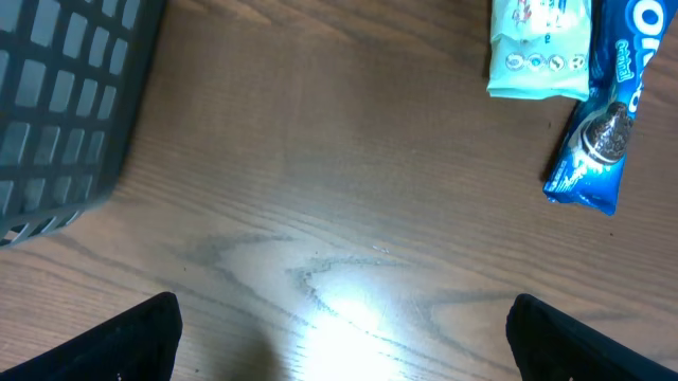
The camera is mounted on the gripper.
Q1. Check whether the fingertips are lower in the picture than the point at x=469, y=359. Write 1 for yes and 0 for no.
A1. 0

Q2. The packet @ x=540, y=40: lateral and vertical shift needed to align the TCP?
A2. 0.152 m right and 0.061 m up

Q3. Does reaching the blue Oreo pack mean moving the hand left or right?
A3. right

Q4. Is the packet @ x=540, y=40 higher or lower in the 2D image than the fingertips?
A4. higher

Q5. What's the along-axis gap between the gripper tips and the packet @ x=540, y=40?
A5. 0.212 m

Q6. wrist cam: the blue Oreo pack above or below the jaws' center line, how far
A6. 0.075 m up

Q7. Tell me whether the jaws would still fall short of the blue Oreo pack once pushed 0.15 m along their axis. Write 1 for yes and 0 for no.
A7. 1

